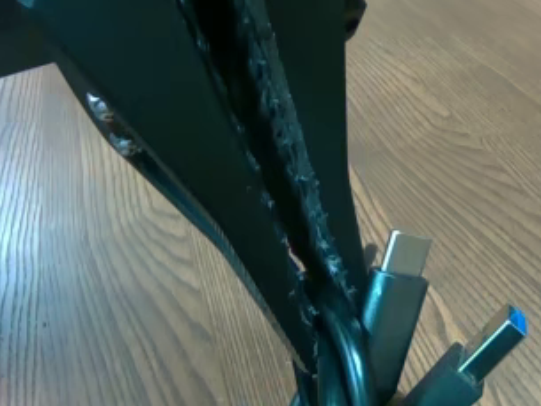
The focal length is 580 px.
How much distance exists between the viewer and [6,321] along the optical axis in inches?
18.50

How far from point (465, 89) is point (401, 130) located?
0.339 feet

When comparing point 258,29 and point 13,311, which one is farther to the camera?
point 13,311

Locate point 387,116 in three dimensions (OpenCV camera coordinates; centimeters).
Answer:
(12.4, -9.1, 59.8)

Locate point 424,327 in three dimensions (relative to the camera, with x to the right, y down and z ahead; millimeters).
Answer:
(109, 87, 390)

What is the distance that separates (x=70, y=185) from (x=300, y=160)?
533mm

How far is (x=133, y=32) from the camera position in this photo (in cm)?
9.0

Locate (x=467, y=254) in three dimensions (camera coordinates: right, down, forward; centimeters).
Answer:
(15.5, 4.0, 43.3)

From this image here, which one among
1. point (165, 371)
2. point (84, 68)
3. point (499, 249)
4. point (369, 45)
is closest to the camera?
point (84, 68)

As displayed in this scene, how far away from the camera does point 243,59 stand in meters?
0.099

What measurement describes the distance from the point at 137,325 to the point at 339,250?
369 millimetres

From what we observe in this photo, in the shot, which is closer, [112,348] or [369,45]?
[112,348]

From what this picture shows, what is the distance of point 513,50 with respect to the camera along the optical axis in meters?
0.662

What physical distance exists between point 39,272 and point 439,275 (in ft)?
1.071

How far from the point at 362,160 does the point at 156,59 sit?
1.535 feet

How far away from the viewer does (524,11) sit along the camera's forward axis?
73.4 centimetres

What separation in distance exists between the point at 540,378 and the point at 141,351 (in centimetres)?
27.6

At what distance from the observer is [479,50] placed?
673 millimetres

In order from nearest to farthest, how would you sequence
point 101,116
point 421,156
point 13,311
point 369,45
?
point 101,116 → point 13,311 → point 421,156 → point 369,45

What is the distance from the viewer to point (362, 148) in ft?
1.842

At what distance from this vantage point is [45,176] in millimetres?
612

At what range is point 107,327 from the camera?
0.447 metres

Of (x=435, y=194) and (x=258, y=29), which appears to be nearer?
(x=258, y=29)
